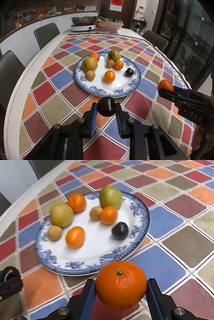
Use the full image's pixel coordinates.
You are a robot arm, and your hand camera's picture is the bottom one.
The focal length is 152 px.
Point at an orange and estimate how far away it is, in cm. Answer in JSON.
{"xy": [121, 284], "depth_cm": 10.4}
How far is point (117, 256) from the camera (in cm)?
20.8
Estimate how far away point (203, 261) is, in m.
0.19
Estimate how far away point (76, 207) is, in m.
0.29
